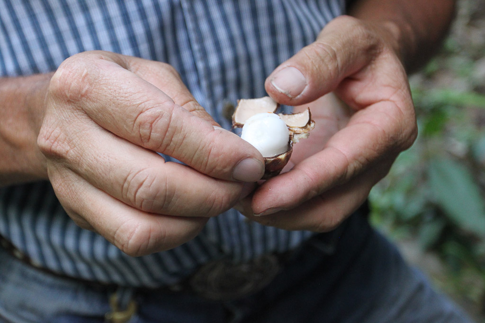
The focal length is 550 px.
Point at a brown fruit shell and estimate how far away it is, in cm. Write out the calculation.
Location: (291, 121)
Edge pixels: (246, 99), (292, 152)
Apparent size = √((292 − 246)² + (152 − 99)²) = 70 px
Physical size ≈ 3.5 cm
Distance from the camera = focal length × physical size ÷ apparent size = 550 × 3.5 ÷ 70 = 27.5 cm
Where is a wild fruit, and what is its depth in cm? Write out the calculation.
Location: (271, 130)
Edge pixels: (239, 100), (292, 150)
Apparent size = √((292 − 239)² + (150 − 100)²) = 73 px
Physical size ≈ 3.4 cm
Distance from the camera = focal length × physical size ÷ apparent size = 550 × 3.4 ÷ 73 = 25.6 cm
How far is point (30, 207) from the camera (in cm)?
29.7
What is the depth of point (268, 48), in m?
0.306
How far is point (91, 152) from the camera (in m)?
0.220
